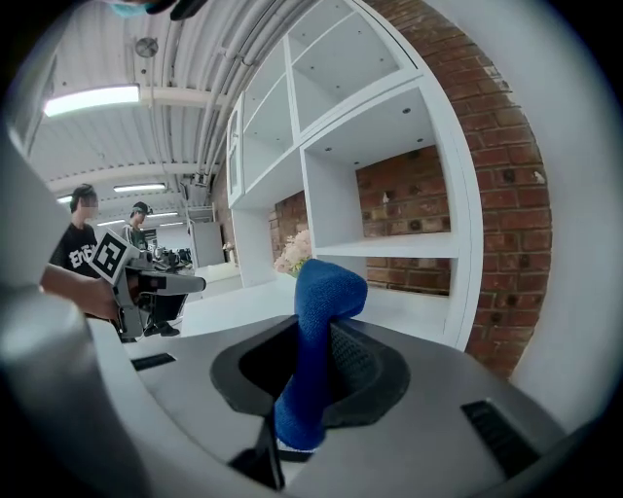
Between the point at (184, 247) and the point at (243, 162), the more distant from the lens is the point at (184, 247).
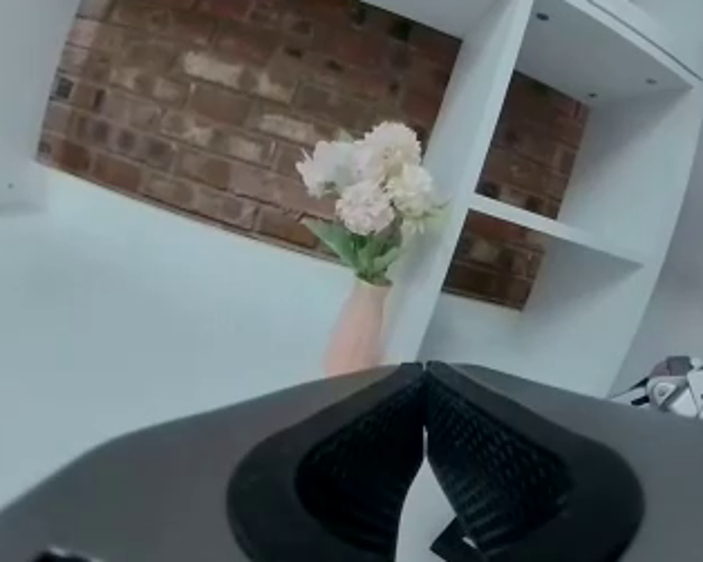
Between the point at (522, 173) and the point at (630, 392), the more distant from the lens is the point at (522, 173).
